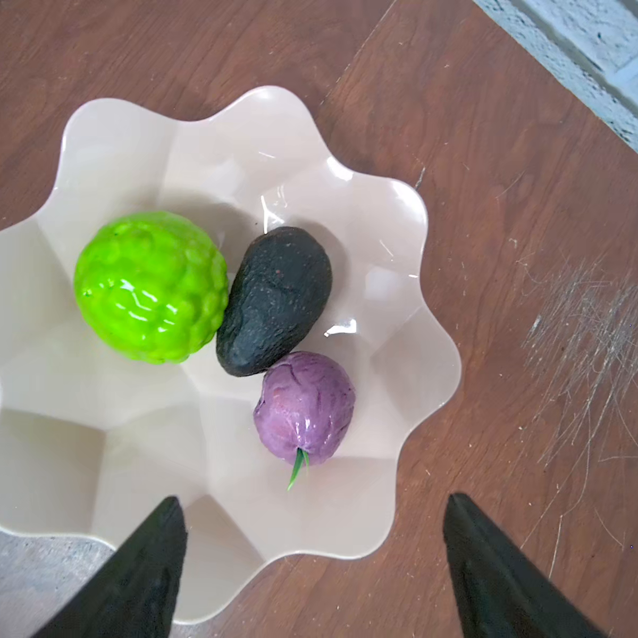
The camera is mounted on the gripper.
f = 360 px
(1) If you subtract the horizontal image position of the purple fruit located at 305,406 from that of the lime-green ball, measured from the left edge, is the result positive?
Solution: no
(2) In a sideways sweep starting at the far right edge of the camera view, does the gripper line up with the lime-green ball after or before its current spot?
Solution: after
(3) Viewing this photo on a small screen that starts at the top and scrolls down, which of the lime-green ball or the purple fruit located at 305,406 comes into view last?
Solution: the purple fruit
